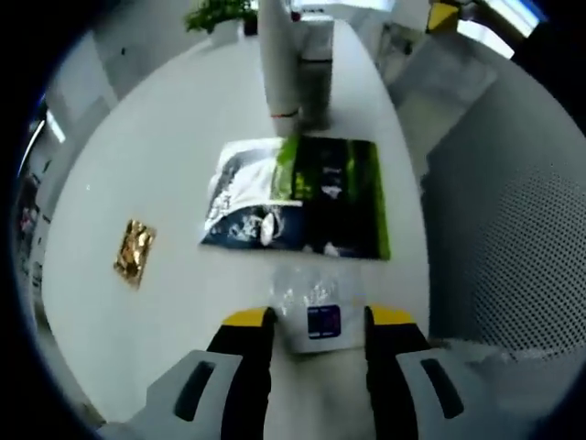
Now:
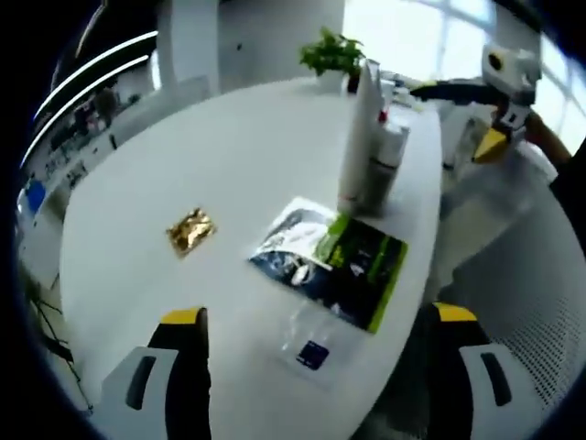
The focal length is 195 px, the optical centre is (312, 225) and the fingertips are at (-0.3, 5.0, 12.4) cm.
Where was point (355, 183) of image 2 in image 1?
[289, 96]
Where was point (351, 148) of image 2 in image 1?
[271, 58]
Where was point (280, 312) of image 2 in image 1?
[265, 284]
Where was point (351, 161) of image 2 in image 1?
[275, 72]
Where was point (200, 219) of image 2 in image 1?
[136, 230]
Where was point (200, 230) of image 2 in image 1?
[142, 243]
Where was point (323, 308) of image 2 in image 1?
[315, 255]
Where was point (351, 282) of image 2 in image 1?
[332, 209]
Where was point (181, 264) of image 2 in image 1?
[139, 291]
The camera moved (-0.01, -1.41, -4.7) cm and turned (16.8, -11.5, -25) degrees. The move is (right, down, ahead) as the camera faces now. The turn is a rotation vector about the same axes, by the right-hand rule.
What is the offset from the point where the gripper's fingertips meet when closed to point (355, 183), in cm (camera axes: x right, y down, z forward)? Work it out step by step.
Match in image 1: (289, 96)
Lens distortion: too large to triangulate
Estimated depth: about 20.7 cm
Right of the camera: about 4.8 cm
Down from the camera: about -4.6 cm
From the fingertips = (right, down, depth) - fingertips = (4.8, -4.6, 20.7) - (-0.3, 5.0, 12.4) = (5.1, -9.6, 8.3) cm
Between the fingers? no
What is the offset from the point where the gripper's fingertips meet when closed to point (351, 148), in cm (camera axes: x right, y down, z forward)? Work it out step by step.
Match in image 1: (271, 58)
Lens distortion: too large to triangulate
Estimated depth: about 17.9 cm
Right of the camera: about 3.8 cm
Down from the camera: about -7.6 cm
From the fingertips = (right, down, depth) - fingertips = (3.8, -7.6, 17.9) - (-0.3, 5.0, 12.4) = (4.1, -12.6, 5.5) cm
Between the fingers? no
